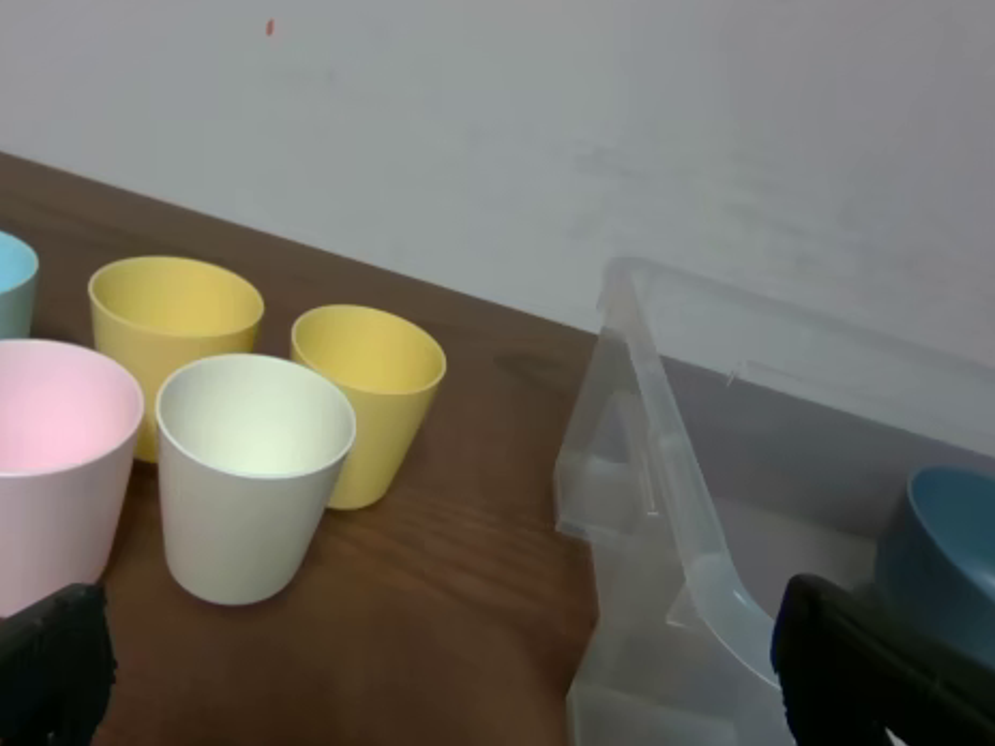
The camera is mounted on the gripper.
I'm aiming for the blue bowl at (993,562): left or right from here?
=> right
How far from the camera would you say the yellow bowl at (374,354) is (cm)? Number only.
=> 36.6
Which direction and how far sideways to align the fingertips with the yellow bowl at (374,354) (cm)? Number only. Count right as positive.
=> -2.9
Find the depth of the blue bowl at (993,562). I need it in cm. Number only.
=> 37.2
